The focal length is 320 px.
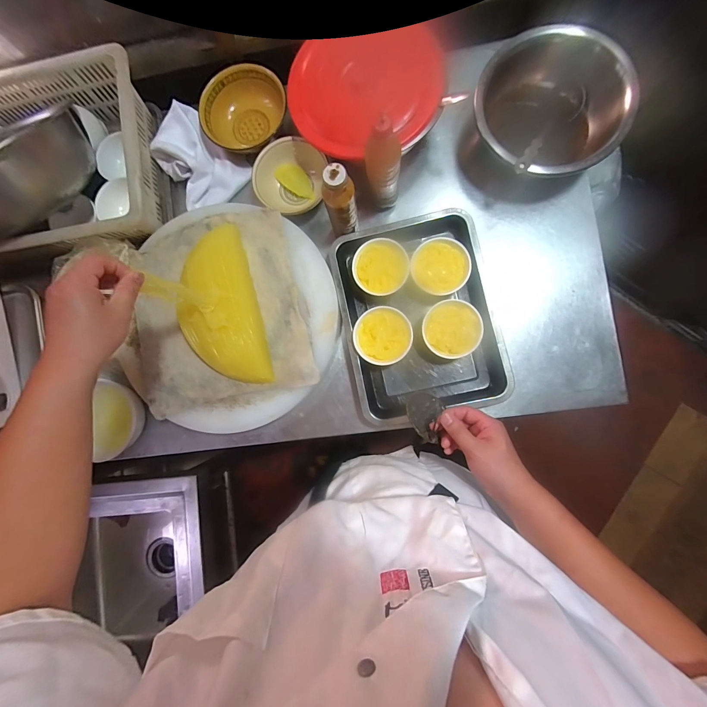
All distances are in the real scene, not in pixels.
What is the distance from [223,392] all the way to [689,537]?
199.2 cm

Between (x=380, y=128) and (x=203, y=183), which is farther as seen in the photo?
(x=203, y=183)

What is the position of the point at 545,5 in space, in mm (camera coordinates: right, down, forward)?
(418, -759, 706)

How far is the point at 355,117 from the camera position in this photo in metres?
0.62

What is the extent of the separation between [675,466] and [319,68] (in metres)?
2.02

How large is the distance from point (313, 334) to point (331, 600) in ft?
1.47

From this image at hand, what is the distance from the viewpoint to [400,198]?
707mm

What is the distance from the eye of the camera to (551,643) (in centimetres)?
21.4

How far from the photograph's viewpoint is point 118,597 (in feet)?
3.22

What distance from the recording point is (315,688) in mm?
185

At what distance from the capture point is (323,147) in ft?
2.06

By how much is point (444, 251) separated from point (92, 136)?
31.08 inches

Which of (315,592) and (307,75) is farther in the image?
(307,75)

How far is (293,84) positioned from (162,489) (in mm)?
875

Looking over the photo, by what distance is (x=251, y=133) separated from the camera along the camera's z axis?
0.73 m

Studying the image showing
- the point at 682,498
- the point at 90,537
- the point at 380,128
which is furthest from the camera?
the point at 682,498

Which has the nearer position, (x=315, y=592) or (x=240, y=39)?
(x=315, y=592)

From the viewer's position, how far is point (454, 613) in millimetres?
208

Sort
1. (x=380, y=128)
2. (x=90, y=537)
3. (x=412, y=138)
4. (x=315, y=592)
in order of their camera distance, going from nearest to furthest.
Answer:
(x=315, y=592), (x=380, y=128), (x=412, y=138), (x=90, y=537)

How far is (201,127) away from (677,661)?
3.489 feet

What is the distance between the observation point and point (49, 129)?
592mm

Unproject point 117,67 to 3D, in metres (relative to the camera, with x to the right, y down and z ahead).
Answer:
(-0.454, -0.550, 0.625)

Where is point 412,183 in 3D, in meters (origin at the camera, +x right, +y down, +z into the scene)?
(0.127, -0.367, 0.697)
